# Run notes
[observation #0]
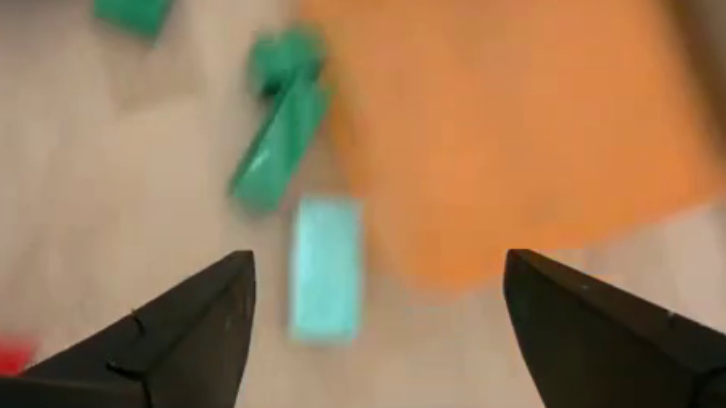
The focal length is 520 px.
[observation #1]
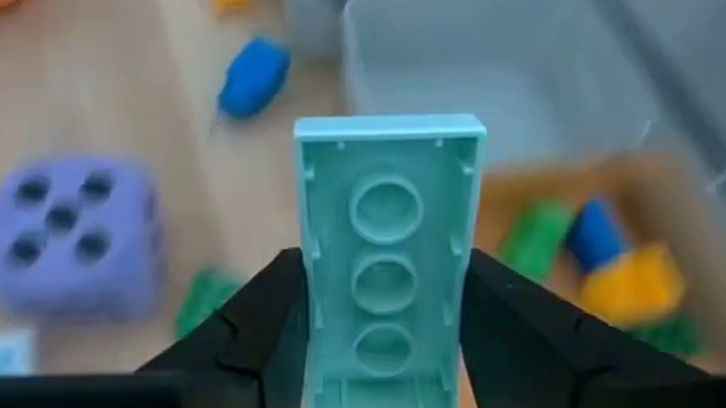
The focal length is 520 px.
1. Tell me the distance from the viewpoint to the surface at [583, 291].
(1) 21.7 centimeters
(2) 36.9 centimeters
2
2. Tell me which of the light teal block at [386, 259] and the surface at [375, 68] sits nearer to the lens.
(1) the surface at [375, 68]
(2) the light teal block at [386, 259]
2
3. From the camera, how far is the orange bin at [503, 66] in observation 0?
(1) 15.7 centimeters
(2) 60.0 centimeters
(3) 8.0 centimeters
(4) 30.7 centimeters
4
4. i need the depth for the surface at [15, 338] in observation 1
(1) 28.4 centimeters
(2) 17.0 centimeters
1
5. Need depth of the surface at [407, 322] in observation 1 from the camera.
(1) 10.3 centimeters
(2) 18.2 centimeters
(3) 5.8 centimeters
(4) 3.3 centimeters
1
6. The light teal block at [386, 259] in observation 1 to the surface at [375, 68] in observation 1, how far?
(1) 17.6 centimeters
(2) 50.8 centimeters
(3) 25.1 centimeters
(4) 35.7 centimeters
4
